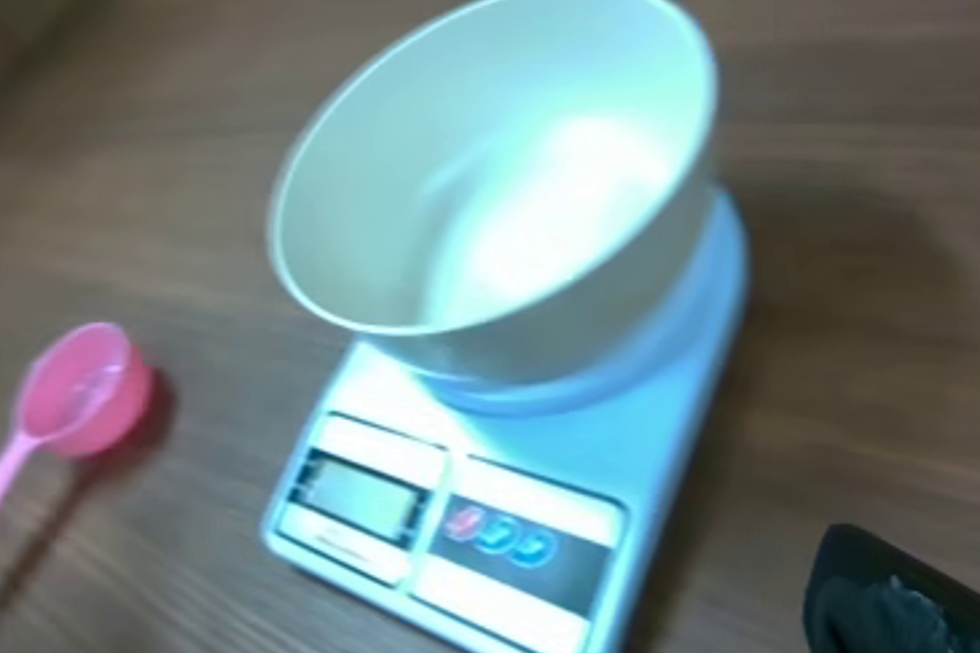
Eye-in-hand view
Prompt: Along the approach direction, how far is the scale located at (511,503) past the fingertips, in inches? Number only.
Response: 6.6

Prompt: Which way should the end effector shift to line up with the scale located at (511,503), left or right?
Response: right

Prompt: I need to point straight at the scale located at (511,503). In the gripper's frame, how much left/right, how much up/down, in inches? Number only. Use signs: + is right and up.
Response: [1.6, -5.4]

